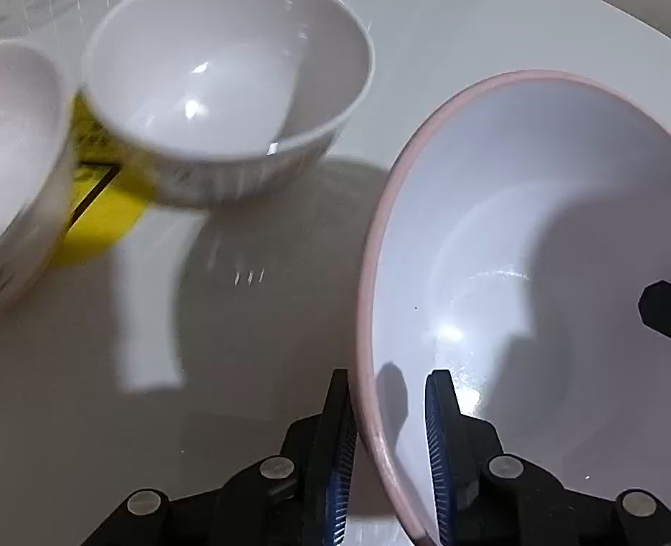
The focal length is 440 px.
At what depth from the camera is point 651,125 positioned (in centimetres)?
11.9

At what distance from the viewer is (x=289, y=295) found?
178mm

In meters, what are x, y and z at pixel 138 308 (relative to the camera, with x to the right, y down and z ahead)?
(-0.078, 0.014, 0.162)

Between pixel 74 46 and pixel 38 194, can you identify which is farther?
pixel 74 46

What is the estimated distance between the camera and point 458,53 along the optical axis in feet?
0.88

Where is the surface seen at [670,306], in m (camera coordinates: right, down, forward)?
(0.122, 0.013, 0.129)

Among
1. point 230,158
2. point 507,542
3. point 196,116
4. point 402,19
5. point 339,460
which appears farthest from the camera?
point 402,19

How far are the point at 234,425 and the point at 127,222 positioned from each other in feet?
0.31

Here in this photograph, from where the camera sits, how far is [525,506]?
0.06 metres

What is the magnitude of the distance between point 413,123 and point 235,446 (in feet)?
0.60

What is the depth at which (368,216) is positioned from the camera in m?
0.20

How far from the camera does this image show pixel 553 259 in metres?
0.16

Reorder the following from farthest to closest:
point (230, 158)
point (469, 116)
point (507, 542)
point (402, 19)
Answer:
point (402, 19) → point (230, 158) → point (469, 116) → point (507, 542)

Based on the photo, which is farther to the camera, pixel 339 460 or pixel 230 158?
pixel 230 158

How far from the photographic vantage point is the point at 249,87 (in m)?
0.21

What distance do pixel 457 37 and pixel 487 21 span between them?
2.04 inches

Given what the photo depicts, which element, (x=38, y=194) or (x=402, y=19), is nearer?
(x=38, y=194)

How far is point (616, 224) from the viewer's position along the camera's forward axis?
0.478 ft

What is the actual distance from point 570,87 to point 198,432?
175mm

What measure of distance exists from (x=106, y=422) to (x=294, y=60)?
0.18 m

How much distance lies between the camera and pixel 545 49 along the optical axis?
1.006 feet

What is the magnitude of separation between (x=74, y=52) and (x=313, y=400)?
9.08 inches

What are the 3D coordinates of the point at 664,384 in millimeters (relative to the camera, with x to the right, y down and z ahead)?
(124, 44, 131)
